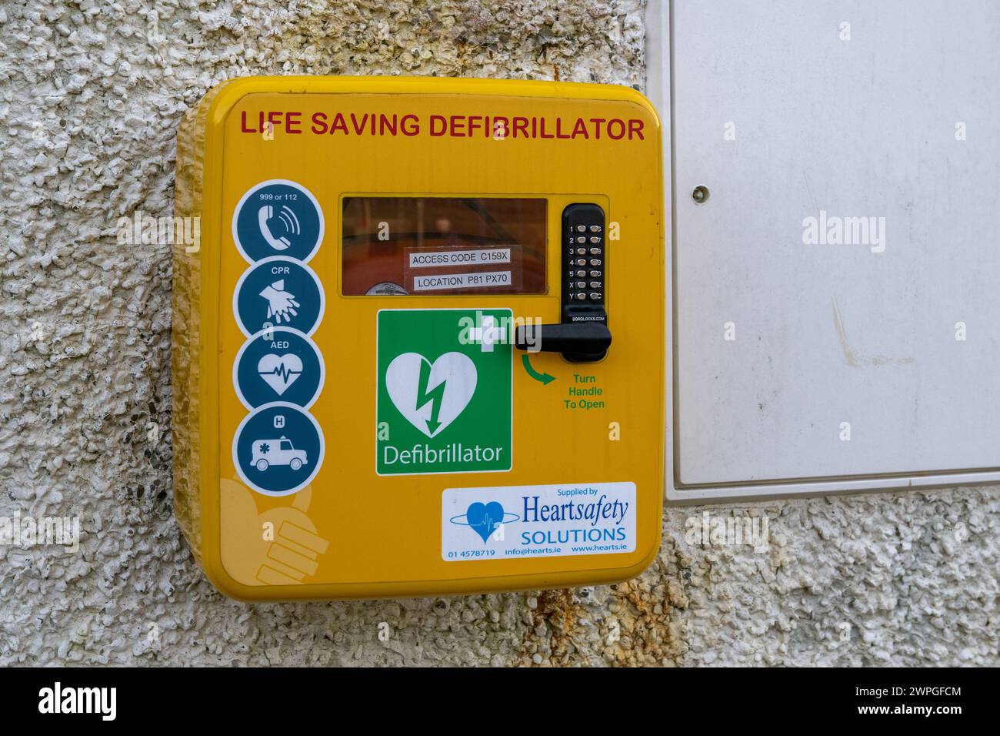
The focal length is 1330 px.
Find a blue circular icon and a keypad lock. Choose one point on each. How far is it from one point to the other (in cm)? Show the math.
Blue circular icon: pixel (278, 449), depth ≈ 107.9 cm
Keypad lock: pixel (578, 292), depth ≈ 110.7 cm
Gap across the image ≈ 27.7 cm
Depth gap = 110.7 - 107.9 = 2.8 cm
Distance = √(gap across the image² + depth gap²) = √(27.7² + 2.8²) = 27.8 cm
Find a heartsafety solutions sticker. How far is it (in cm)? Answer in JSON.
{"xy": [537, 522], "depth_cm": 111.5}
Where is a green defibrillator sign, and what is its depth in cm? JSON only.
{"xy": [443, 392], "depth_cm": 109.5}
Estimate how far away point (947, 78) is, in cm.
132.5
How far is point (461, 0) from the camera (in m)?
1.23
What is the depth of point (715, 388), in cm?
128.9
